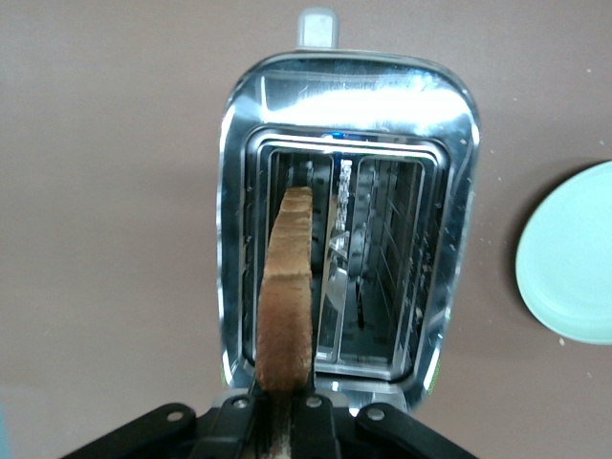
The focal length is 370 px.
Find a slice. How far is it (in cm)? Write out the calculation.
Location: (287, 291)
Edge pixels: (260, 289), (311, 289)
Apparent size = 311 - 260 = 51 px
Actual size ≈ 1.8 cm
Distance = focal length · actual size / apparent size = 370 · 1.8 / 51 = 13.1 cm
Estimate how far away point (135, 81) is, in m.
0.382
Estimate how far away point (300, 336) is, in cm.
12.3
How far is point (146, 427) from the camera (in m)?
0.103
